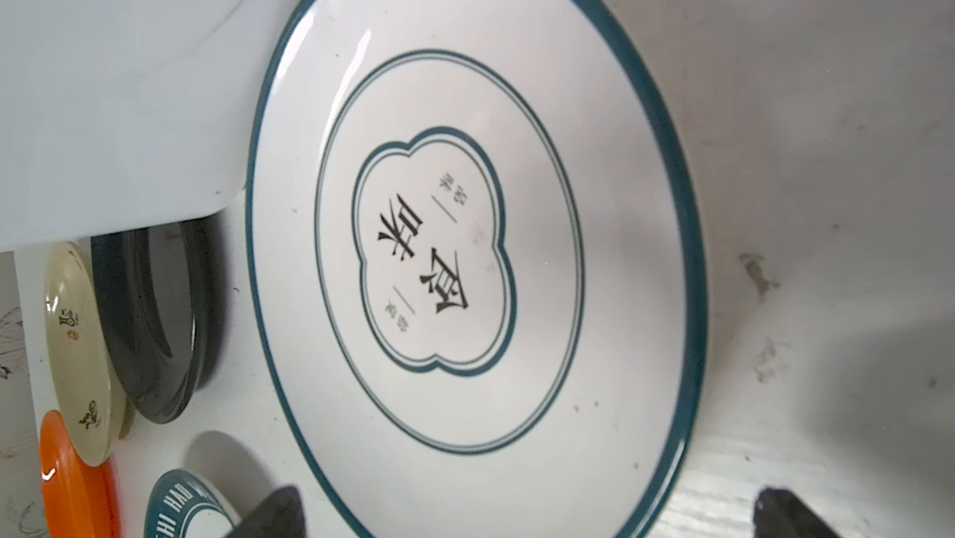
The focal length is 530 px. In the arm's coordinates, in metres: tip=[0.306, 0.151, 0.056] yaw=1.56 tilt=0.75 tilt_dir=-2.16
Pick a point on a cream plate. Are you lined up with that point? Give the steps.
Cream plate: at (476, 249)
Going straight down, the gripper lands at: (626, 424)
Gap right in the image ≈ -0.052 m
Gap up in the image ≈ 0.034 m
Image right, in the arm's axes = (cos(yaw), sin(yaw)) = (cos(1.56), sin(1.56)) = (0.011, 1.000)
Image up, in the arm's axes = (-sin(yaw), cos(yaw)) = (-1.000, 0.011)
Move = gap right * image right + gap up * image up = -0.052 * (0.011, 1.000) + 0.034 * (-1.000, 0.011) = (-0.035, -0.052) m
New position = tip + move = (0.306, 0.151) + (-0.035, -0.052) = (0.271, 0.099) m
Distance to move = sqrt((-0.035)^2 + (-0.052)^2) = 0.063 m
Lined up (within 0.02 m)? 0.063 >= 0.02, so no
